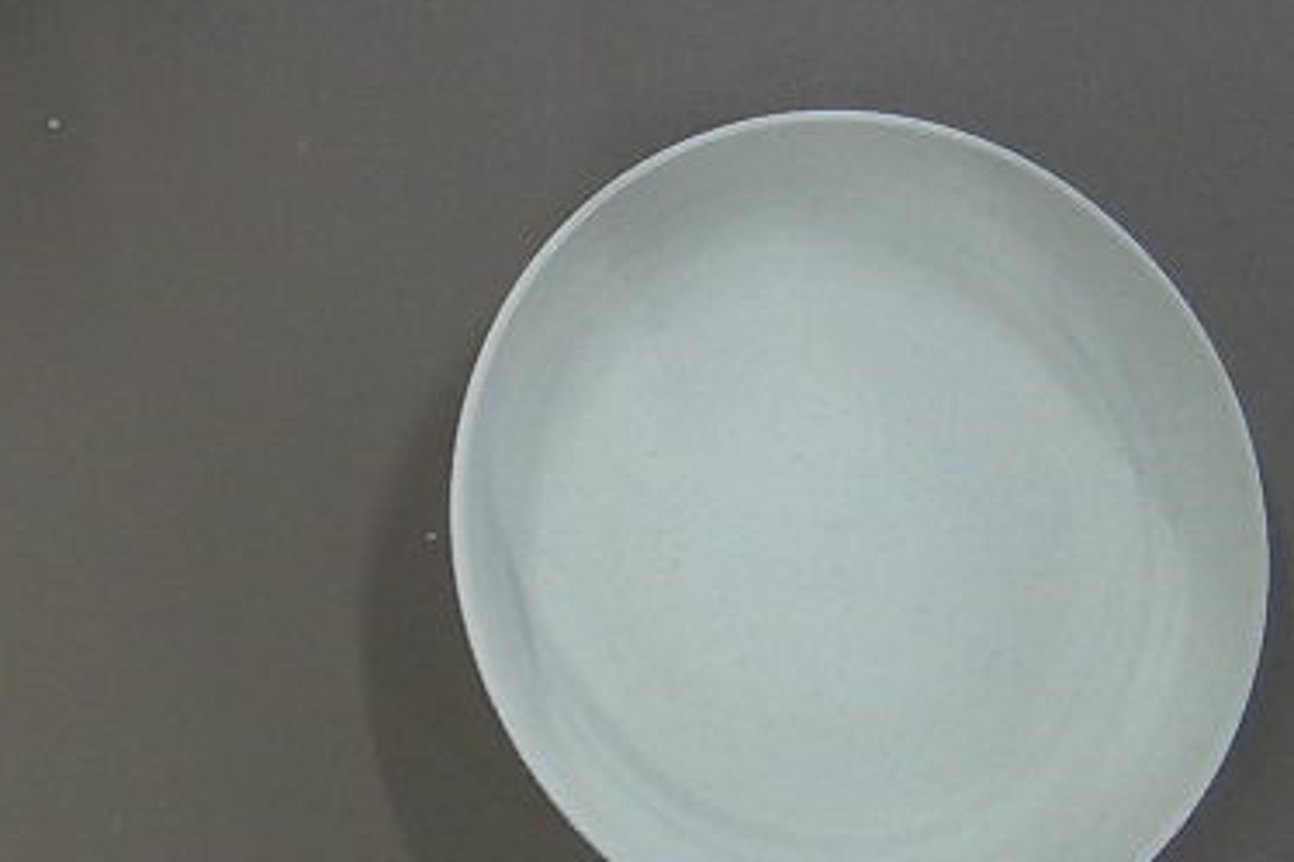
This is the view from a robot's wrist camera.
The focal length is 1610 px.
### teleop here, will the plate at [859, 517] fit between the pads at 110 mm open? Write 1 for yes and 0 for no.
0

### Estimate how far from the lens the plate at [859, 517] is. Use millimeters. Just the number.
394

